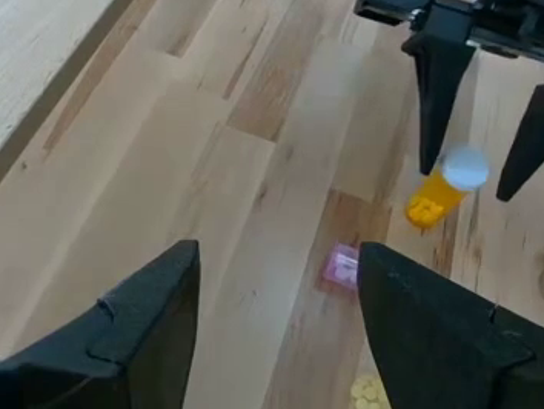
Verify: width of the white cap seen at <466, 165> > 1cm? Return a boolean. true
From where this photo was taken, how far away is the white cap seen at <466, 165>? Looks like 28.1cm.
